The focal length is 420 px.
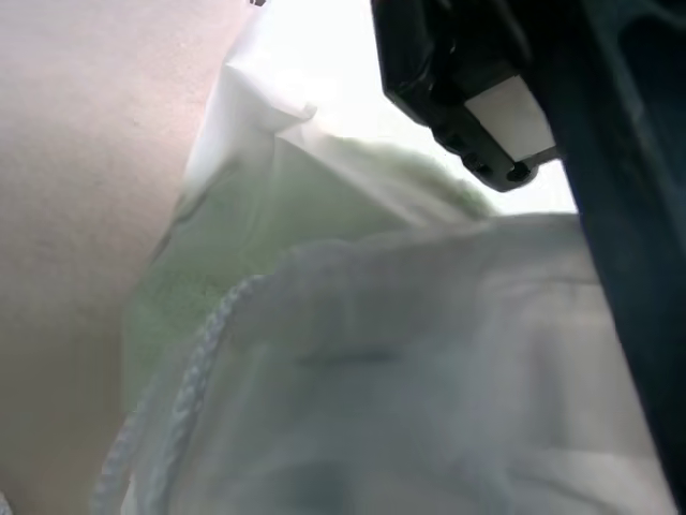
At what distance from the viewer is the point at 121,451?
4.14 inches

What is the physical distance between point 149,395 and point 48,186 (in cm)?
9.8

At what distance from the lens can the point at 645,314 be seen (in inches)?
2.61

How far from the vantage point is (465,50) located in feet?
0.227

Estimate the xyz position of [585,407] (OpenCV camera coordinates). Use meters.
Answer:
(0.087, 0.052, 0.147)

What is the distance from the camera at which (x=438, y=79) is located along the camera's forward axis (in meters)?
0.074

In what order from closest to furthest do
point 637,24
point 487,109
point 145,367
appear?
point 637,24 < point 487,109 < point 145,367

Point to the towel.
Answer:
(268, 226)

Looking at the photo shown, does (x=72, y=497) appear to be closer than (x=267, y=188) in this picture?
Yes

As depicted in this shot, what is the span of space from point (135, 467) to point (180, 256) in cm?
10.5

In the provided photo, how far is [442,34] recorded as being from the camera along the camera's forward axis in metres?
0.070

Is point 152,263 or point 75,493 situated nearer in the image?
point 75,493

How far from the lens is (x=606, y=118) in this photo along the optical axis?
0.052 m

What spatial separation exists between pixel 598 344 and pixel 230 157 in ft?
0.597

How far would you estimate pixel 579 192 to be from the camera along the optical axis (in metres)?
0.058

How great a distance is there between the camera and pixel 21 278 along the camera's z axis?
13.3 cm

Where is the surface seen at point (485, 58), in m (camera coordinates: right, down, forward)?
(0.024, -0.032, 0.068)
